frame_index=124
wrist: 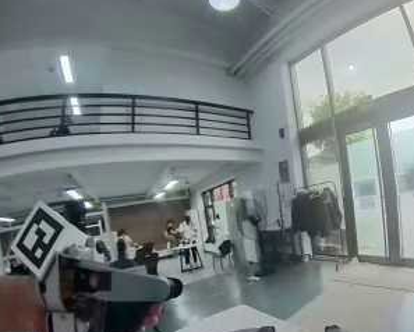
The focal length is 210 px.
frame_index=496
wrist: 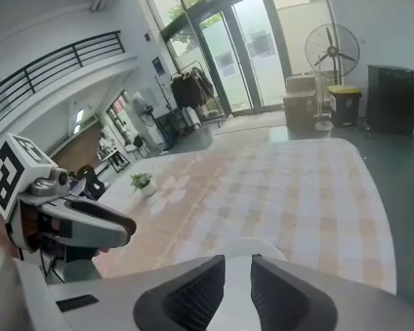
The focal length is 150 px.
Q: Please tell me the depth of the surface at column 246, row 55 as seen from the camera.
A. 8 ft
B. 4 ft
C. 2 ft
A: A
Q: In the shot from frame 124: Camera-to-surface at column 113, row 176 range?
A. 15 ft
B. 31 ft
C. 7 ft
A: A
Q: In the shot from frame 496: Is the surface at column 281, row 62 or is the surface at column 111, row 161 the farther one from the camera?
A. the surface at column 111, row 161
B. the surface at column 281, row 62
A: A
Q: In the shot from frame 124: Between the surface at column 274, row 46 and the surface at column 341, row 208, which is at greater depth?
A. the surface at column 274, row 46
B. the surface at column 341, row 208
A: A
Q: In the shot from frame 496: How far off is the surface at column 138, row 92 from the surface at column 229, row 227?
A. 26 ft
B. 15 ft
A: B
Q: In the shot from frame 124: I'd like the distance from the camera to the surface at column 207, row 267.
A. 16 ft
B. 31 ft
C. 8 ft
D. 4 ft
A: A
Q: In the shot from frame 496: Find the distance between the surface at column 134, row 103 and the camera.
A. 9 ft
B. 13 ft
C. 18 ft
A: B
